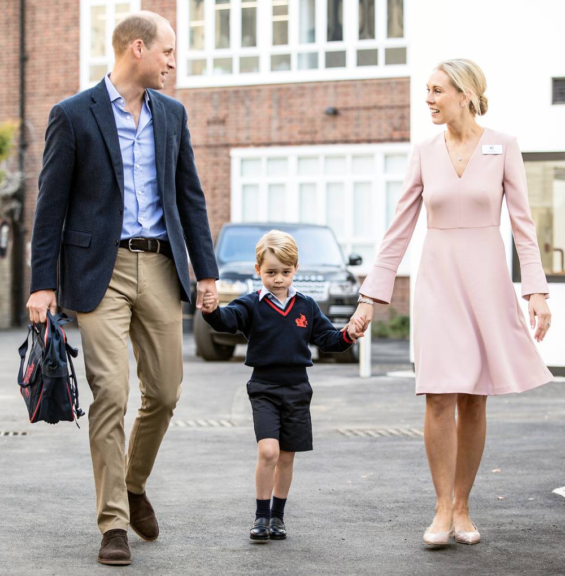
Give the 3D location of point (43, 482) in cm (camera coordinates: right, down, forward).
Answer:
(-134, 109, 657)

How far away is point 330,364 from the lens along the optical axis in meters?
15.3

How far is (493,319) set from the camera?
16.6ft

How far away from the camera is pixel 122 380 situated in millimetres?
4797

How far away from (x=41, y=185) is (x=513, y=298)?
2074mm

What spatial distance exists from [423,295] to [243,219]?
2026 centimetres

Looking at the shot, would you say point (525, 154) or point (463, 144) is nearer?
point (463, 144)

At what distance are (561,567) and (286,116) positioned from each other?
20798 millimetres

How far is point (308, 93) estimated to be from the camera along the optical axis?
81.3 feet

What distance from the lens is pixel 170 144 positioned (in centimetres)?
505

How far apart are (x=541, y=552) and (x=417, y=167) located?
1.74m

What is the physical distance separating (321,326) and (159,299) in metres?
0.80

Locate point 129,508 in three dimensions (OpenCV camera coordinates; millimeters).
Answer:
(-641, 921, 4887)

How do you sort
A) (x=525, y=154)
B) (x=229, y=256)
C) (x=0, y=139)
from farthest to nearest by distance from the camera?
(x=0, y=139) → (x=229, y=256) → (x=525, y=154)

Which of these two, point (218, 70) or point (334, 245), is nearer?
point (334, 245)

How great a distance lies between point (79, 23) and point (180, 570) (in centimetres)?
2342

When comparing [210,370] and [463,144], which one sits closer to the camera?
[463,144]

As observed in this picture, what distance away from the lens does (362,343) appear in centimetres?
1300

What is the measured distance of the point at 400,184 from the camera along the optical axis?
2431 centimetres

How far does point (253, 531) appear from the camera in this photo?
5055 millimetres

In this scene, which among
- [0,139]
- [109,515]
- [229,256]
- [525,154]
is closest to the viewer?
[109,515]

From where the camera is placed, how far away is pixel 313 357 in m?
16.7

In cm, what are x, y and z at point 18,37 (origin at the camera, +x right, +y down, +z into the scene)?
(-606, -575, 2689)
